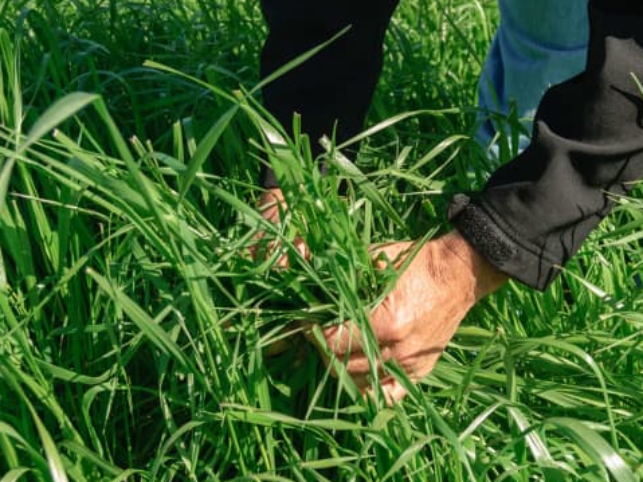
<question>The point at (x=314, y=206) is how far from the ribbed cuff at (x=501, y=245)?</question>
<answer>It comes to 0.16 m.</answer>
<question>How far does the ribbed cuff at (x=501, y=245) lie from the point of view of this shot?</question>
<answer>1.38 m from the camera.</answer>
<question>How far is the point at (x=415, y=271) to the point at (x=275, y=343)?</question>
<answer>About 0.13 m, straight-line.</answer>
<question>Is the point at (x=314, y=206) more distant from the camera than 0.6 m?</question>
<answer>yep</answer>
